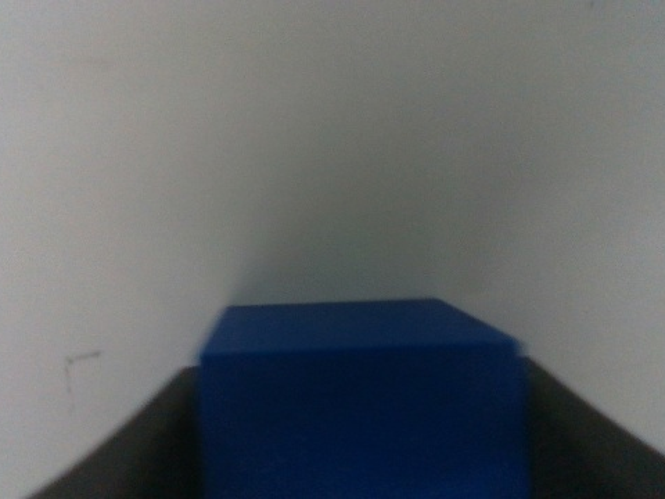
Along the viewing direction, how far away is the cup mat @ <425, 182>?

I can't tell, because I don't see any cup mat.

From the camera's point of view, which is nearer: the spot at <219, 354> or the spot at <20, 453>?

Going with the spot at <219, 354>.

